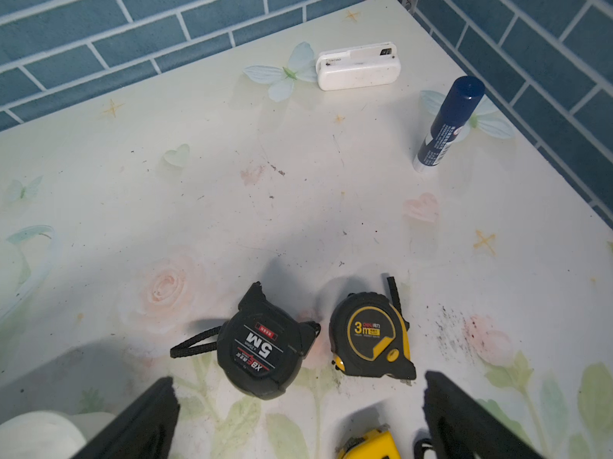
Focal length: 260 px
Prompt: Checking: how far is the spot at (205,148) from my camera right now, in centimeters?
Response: 32.9

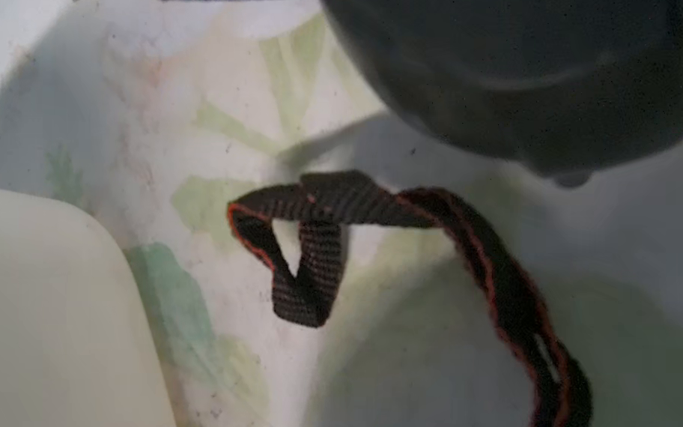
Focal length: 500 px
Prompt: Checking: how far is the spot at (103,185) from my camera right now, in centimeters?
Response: 16.6

